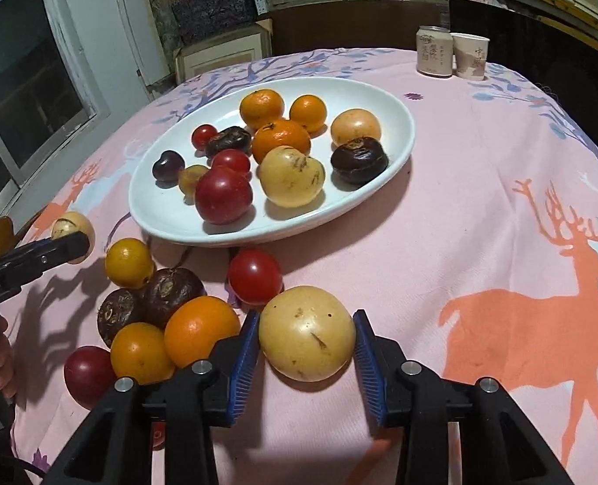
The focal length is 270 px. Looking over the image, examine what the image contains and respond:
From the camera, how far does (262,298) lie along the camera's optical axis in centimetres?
13.4

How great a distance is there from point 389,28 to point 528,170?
1.207 meters

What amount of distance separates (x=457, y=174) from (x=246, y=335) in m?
0.193

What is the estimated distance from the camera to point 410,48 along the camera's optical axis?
0.935 metres

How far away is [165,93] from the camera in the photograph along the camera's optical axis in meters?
1.343

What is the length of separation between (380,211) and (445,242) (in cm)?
4.9

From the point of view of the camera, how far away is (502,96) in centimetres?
27.5

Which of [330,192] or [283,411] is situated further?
[330,192]

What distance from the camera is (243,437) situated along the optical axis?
9.9 cm

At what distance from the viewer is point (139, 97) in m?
1.189

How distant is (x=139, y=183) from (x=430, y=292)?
243 millimetres

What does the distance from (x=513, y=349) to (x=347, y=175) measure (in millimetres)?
145

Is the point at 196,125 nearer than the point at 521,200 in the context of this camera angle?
No

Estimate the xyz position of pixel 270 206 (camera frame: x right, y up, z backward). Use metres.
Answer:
(-0.020, 0.025, -0.187)

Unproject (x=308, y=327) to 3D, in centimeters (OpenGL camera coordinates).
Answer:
(0.4, -3.2, -9.8)

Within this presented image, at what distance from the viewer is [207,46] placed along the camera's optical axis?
3.832 feet

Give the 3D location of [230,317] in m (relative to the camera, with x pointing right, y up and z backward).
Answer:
(-0.032, -0.035, -0.121)

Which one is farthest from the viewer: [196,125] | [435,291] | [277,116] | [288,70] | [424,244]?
[288,70]

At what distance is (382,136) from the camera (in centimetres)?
20.9

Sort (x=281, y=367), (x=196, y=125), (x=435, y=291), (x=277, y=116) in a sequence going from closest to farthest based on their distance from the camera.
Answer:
(x=281, y=367), (x=435, y=291), (x=277, y=116), (x=196, y=125)

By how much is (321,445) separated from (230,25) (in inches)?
68.82

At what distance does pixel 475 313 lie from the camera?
108 millimetres

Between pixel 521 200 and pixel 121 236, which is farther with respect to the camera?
pixel 121 236
